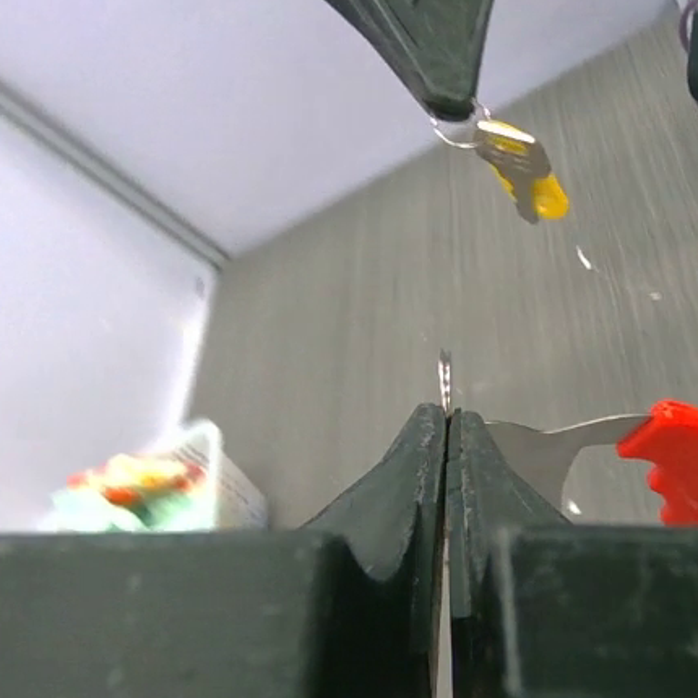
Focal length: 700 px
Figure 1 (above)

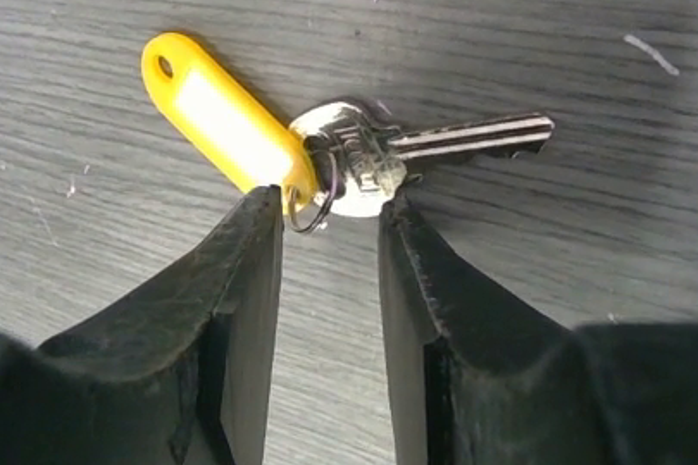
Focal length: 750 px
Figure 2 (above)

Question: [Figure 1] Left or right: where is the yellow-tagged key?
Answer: Right

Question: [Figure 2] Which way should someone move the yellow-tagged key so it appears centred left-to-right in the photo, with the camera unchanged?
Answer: Right

